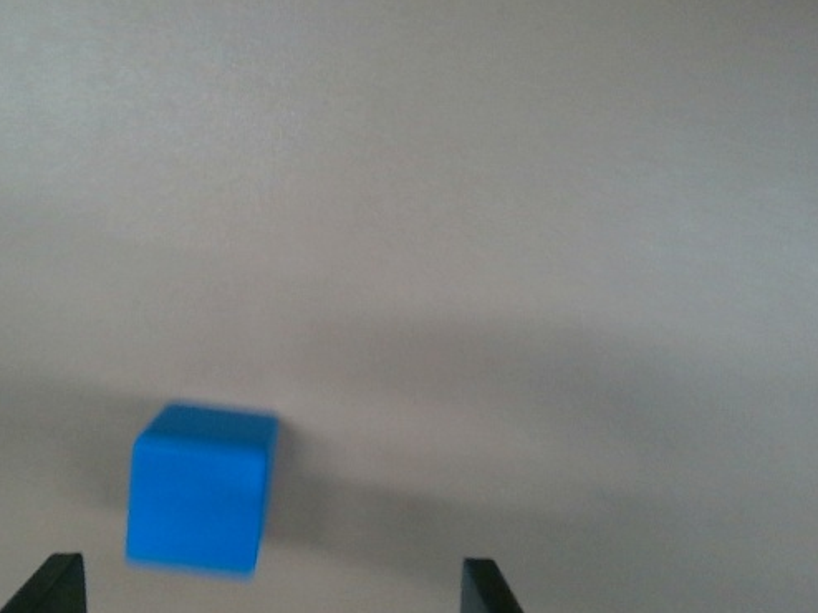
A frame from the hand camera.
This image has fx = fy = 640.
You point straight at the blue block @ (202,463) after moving 3.1 cm to the left and 0.8 cm up.
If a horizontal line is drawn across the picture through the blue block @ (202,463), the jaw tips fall below it.
